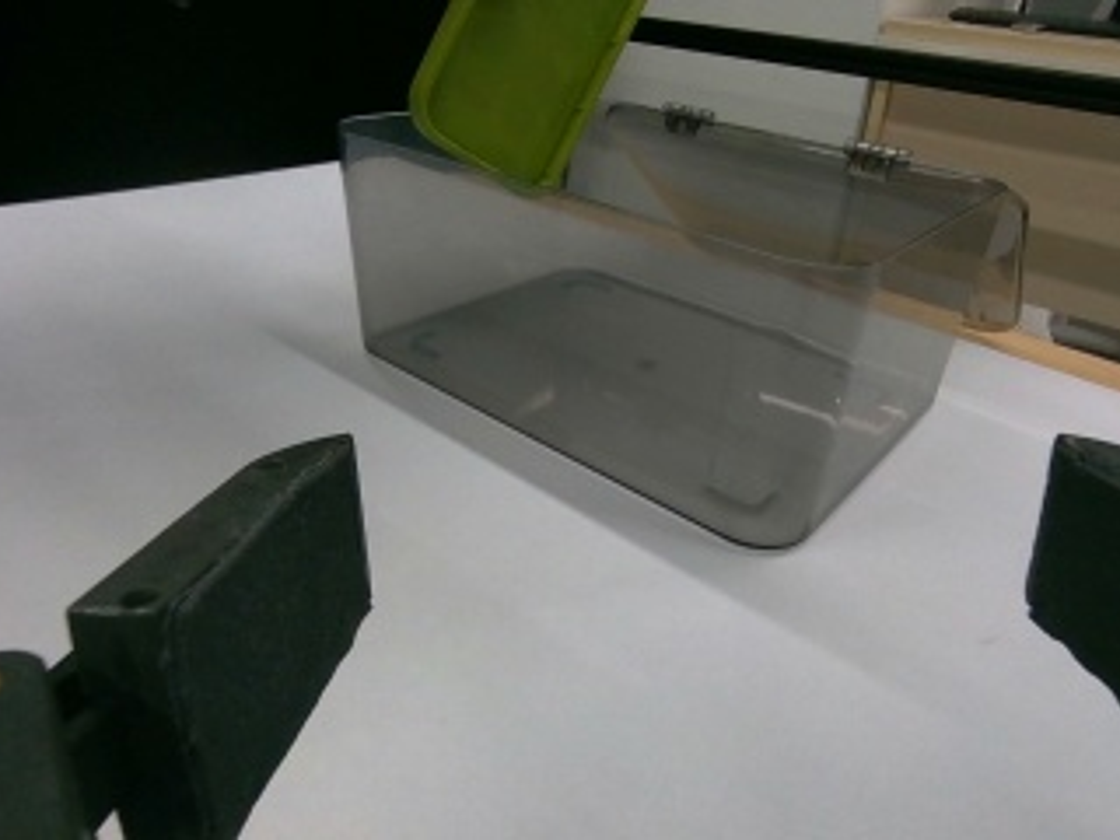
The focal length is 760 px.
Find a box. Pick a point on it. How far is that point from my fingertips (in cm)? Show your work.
Where the fingertips would meet: pixel (688, 463), depth ≈ 11.2 cm
Box: pixel (673, 309), depth ≈ 22.8 cm
Ahead = object depth - fingertip depth = 22.8 - 11.2 = 11.6 cm
Right of the fingertips ≈ 0.5 cm
Down from the fingertips ≈ -3.9 cm
Total distance = √(ahead² + right² + down²) = √(11.6² + 0.5² + (-3.9)²) = 12.2 cm
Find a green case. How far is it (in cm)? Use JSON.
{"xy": [519, 61], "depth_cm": 31.4}
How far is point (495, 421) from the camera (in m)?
0.301
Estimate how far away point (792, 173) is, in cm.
36.4
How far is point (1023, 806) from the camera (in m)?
0.175
